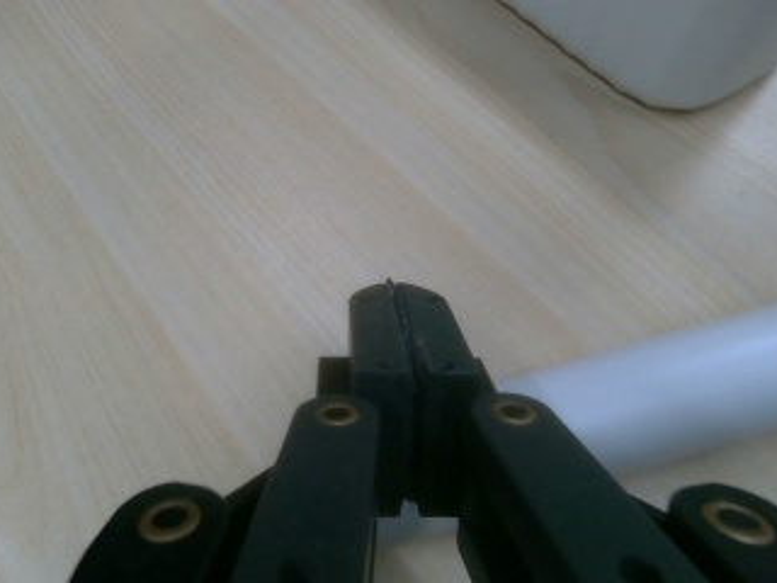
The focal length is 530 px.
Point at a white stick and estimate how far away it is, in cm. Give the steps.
Location: (705, 375)
Edges: (677, 334), (708, 447)
Size in the image = √((708 − 677)² + (447 − 334)²) = 117 px
Real size ≈ 2.6 cm
Depth = focal length × real size ÷ size in the image = 530 × 2.6 ÷ 117 = 11.8 cm
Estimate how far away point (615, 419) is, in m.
0.093
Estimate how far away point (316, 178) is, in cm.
15.9
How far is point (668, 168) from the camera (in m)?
0.157
